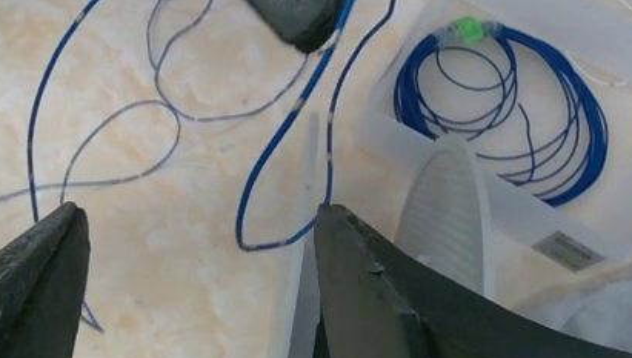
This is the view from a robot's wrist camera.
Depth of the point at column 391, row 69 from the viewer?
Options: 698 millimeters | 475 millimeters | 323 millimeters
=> 475 millimeters
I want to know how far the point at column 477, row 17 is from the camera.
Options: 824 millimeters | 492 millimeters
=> 492 millimeters
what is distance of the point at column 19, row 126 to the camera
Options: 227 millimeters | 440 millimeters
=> 440 millimeters
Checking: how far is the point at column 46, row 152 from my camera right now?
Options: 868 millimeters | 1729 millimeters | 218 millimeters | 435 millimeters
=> 435 millimeters
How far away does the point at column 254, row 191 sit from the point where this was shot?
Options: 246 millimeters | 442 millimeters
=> 442 millimeters
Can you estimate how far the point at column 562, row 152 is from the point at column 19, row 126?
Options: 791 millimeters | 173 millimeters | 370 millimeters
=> 370 millimeters
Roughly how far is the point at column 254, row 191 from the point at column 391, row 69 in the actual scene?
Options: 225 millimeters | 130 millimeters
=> 130 millimeters
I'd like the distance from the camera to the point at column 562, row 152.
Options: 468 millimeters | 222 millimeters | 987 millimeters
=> 468 millimeters
